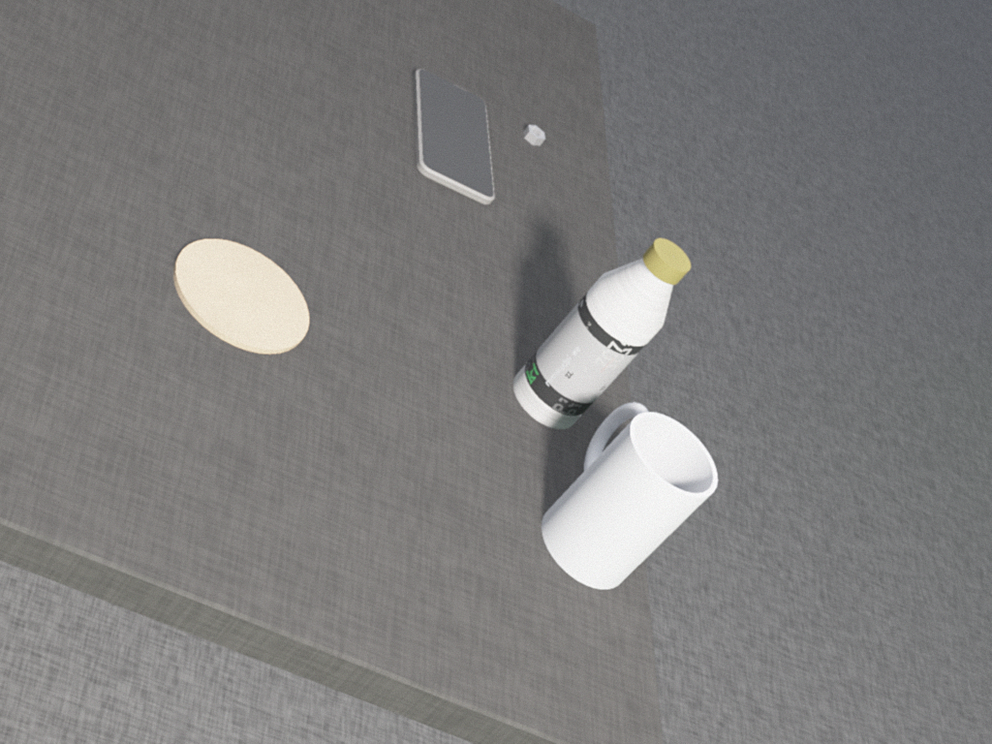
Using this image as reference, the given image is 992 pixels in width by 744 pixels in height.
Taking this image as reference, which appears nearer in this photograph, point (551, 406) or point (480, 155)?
point (551, 406)

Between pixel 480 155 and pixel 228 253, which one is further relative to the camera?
pixel 480 155

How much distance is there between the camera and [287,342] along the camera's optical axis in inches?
43.03

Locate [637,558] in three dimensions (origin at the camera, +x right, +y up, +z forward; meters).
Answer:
(0.091, -0.120, 1.097)

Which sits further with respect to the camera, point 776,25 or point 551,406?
point 776,25

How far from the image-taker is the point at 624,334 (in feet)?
3.760

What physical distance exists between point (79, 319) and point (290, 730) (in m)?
0.866

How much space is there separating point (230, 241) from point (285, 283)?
0.149ft

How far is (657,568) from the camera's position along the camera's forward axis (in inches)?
91.24

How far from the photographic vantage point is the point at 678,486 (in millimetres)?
1114

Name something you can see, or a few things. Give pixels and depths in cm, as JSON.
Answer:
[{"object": "bottle", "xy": [600, 336], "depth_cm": 115.1}, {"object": "mug", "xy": [628, 496], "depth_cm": 106.3}]

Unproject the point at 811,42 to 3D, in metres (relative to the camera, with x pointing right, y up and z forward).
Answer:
(0.749, 0.783, 4.050)

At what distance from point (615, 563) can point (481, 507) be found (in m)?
0.093

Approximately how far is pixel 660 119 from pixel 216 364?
2339 millimetres

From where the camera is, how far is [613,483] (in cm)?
106.8

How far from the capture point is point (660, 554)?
2.342 meters

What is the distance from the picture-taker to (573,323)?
45.84 inches

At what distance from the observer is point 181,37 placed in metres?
1.269
